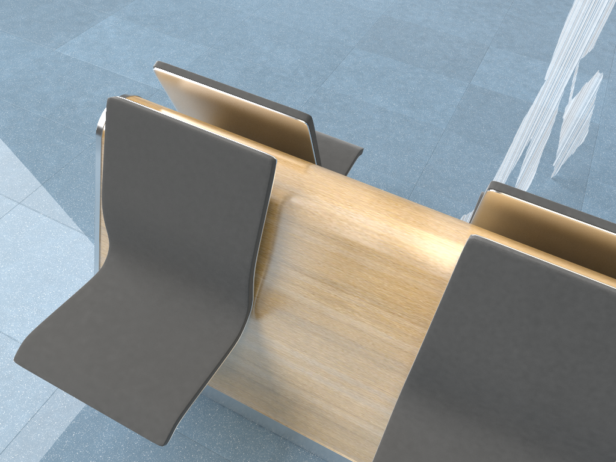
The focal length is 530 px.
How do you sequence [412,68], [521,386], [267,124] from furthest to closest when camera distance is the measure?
[412,68] → [267,124] → [521,386]

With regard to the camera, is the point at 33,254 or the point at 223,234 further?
the point at 33,254

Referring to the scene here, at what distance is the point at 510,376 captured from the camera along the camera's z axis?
1216 mm

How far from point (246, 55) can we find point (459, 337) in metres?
2.45

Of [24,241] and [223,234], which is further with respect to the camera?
[24,241]

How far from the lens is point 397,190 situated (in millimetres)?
2503

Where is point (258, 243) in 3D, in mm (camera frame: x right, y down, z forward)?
(-128, 33, 1378)

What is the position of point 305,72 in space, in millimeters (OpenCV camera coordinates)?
(-12, -920, 3096)

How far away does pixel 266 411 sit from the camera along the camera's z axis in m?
1.71

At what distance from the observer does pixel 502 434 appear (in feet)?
4.36

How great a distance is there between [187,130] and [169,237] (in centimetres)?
32

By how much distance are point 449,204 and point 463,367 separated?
132cm

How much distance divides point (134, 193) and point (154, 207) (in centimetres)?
7

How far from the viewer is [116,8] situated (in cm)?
344

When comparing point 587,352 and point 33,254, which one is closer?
point 587,352

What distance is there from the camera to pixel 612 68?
3338 mm

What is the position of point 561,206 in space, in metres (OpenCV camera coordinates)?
(0.58, -0.06, 1.21)

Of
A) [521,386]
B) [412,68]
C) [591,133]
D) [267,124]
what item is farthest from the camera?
[412,68]

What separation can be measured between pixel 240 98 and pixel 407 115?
165cm

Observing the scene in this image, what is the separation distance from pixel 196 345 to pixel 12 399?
742 millimetres

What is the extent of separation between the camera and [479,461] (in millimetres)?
1333

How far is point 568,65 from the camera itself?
6.24ft

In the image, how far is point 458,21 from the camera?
3.61 m
